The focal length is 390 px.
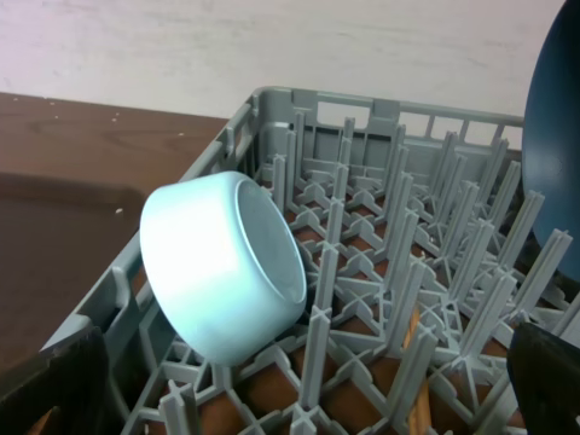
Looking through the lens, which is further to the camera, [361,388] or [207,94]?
[207,94]

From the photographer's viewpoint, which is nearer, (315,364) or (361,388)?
(361,388)

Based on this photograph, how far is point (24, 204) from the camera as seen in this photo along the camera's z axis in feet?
1.33

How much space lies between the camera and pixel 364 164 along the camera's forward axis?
47.7 centimetres

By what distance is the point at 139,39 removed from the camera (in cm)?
57.7

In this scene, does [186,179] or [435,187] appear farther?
[435,187]

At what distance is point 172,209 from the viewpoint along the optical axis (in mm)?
209

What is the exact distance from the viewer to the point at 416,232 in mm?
375

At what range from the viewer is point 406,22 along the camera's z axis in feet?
1.67

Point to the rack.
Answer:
[337, 109]

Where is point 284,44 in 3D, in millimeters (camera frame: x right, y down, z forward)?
(-7, -243, 549)

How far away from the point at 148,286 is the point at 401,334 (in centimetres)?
16.9

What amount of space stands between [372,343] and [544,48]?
27.3 centimetres

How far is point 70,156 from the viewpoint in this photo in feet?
1.64

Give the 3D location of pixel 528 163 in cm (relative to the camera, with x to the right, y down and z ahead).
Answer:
(21.4, -4.8, 33.9)

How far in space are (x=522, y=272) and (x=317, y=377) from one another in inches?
9.22

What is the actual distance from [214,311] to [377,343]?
13.4 cm

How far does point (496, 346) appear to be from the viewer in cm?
28.2
